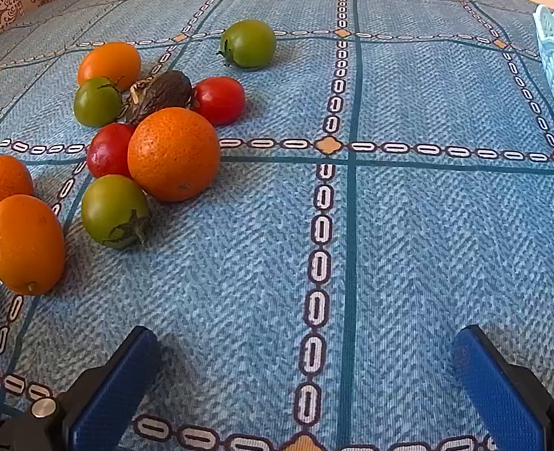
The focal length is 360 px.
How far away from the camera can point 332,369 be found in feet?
0.344

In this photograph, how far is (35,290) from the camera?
0.115 m

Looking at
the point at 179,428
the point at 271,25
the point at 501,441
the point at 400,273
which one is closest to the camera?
the point at 501,441

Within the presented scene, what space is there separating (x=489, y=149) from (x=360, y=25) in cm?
15.4

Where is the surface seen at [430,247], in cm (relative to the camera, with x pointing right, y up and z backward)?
(5.8, -0.8, -12.8)

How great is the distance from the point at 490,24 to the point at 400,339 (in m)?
0.291

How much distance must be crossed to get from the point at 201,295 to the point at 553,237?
0.144 m

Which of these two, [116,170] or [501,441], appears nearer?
[501,441]

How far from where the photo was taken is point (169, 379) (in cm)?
10.6

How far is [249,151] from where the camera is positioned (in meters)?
0.166

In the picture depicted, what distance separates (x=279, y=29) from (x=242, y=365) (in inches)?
9.38

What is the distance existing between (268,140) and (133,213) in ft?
0.244

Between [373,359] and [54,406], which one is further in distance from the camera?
[373,359]

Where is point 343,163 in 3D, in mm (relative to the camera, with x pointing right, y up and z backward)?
(29, 28, -157)

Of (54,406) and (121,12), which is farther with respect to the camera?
(121,12)

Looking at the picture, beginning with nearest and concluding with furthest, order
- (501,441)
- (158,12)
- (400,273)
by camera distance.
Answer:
(501,441) → (400,273) → (158,12)

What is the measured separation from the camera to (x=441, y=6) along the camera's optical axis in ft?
0.910

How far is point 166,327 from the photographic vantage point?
0.118 m

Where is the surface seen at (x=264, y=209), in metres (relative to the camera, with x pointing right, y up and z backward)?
(-0.005, 0.006, -0.145)

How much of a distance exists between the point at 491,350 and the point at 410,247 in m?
0.054

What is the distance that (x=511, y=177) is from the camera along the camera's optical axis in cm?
14.3

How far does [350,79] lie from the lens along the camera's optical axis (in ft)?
0.635

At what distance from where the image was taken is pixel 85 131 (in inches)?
7.52
